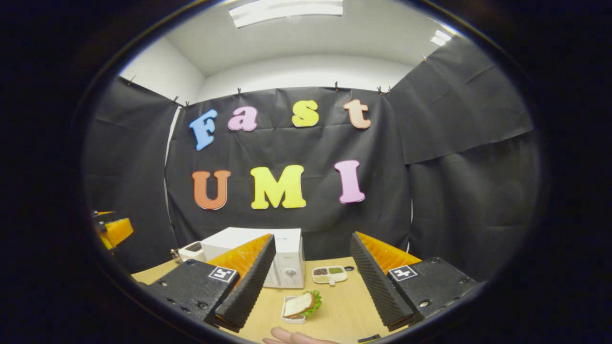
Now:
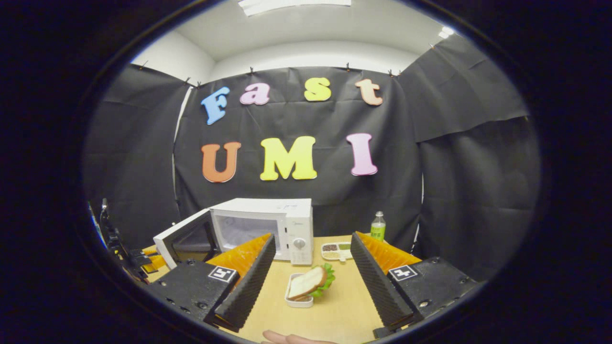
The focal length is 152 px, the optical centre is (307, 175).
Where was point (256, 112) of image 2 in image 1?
[245, 140]
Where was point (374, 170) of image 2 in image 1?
[361, 197]
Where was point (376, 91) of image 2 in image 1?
[364, 112]
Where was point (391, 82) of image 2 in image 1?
[381, 101]
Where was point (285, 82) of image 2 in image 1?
[273, 106]
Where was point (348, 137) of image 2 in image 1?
[336, 165]
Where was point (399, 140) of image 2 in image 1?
[388, 163]
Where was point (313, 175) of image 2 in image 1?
[303, 203]
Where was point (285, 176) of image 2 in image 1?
[275, 204]
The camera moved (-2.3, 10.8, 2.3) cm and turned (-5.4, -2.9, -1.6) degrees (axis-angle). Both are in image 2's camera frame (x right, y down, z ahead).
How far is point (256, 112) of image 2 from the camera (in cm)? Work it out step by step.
Match in image 1: (245, 140)
Lens distortion: too large to triangulate
Estimated depth ≈ 93.7 cm
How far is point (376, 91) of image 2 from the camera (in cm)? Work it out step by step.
Match in image 1: (364, 112)
Lens distortion: too large to triangulate
Estimated depth ≈ 88.9 cm
